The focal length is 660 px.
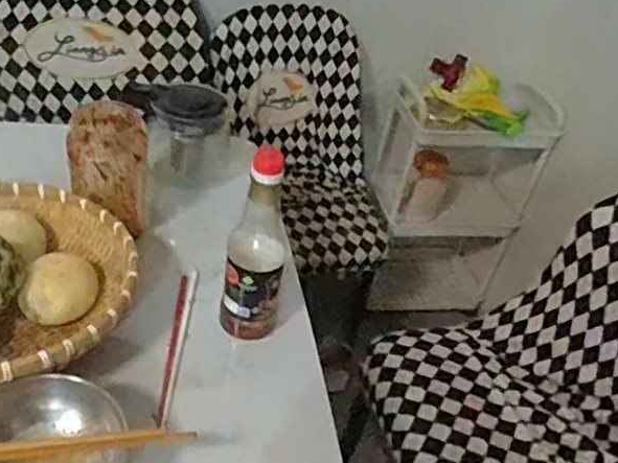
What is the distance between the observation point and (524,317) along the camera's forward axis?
1.226 meters

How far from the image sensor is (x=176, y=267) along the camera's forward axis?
84.8 cm

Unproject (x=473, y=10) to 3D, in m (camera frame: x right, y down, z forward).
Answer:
(0.378, -0.513, 1.594)

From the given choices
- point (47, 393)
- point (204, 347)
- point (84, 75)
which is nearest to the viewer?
point (47, 393)

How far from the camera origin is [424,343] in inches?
48.09

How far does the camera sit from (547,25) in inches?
59.90

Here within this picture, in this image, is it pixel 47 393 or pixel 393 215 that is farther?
pixel 393 215

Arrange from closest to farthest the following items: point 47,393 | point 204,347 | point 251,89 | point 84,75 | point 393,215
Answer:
point 47,393 < point 204,347 < point 84,75 < point 251,89 < point 393,215

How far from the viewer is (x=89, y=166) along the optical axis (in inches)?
32.11

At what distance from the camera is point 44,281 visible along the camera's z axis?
721 mm

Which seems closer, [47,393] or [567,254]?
[47,393]

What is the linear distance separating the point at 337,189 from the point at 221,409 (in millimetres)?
970

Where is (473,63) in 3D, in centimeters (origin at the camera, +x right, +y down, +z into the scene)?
(39.5, -40.8, 166.2)

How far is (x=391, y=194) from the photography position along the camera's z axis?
5.802ft

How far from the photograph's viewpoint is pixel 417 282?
6.785 feet

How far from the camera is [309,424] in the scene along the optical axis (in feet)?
2.257

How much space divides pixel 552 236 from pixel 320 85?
69.8 cm

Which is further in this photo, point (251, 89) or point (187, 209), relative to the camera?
point (251, 89)

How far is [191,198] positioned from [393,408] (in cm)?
47.2

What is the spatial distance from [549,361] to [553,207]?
632 mm

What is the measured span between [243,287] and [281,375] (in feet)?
0.348

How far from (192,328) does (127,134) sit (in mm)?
263

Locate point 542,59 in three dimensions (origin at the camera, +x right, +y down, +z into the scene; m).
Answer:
(0.527, -0.393, 1.575)
